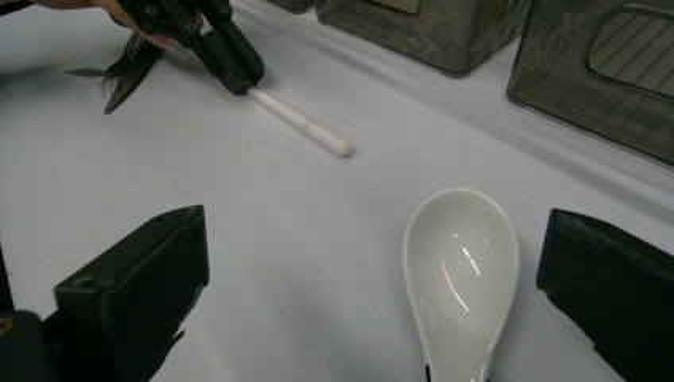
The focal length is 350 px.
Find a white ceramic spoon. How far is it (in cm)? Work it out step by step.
Location: (461, 249)
Endpoints: (407, 285), (515, 285)
Span in pixels = 515 - 407 = 108 px
Actual span ≈ 3.9 cm
Depth = focal length · actual span / span in pixels = 350 · 3.9 / 108 = 12.6 cm
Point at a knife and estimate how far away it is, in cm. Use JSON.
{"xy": [148, 53], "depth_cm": 29.8}
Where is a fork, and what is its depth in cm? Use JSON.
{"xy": [115, 69], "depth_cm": 29.0}
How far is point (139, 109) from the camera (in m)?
0.252
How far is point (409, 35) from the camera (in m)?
0.229
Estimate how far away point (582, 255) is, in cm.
7.6
